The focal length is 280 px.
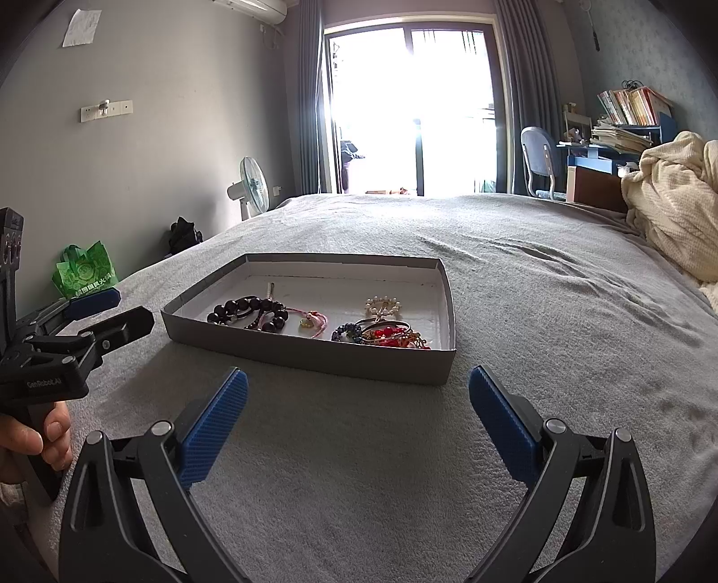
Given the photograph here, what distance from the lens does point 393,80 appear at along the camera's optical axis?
7.216ft

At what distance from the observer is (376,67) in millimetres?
2177

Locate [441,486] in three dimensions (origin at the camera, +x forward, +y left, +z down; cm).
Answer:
(12.4, -4.9, 11.0)

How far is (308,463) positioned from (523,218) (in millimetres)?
840

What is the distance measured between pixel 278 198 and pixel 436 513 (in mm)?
2612

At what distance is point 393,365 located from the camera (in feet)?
0.647

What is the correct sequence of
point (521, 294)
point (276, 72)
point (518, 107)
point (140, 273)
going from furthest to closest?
point (276, 72)
point (518, 107)
point (140, 273)
point (521, 294)

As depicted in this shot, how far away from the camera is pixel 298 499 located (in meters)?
0.120

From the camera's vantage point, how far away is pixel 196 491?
113mm

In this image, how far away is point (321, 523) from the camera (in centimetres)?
10.7

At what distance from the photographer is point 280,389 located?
202 millimetres

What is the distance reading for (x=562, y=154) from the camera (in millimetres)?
1338

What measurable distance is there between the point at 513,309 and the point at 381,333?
161mm

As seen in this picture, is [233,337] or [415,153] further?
[415,153]

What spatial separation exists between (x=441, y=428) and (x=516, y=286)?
10.02 inches

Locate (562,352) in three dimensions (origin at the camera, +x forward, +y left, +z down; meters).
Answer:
(0.207, -0.200, 0.056)

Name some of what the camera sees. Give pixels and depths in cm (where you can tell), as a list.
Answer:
- black bead bracelet (249, 308)
- green bag (85, 271)
- pink cord bracelet (314, 322)
- fan (254, 186): 169.2 cm

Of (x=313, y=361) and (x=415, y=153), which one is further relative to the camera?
(x=415, y=153)
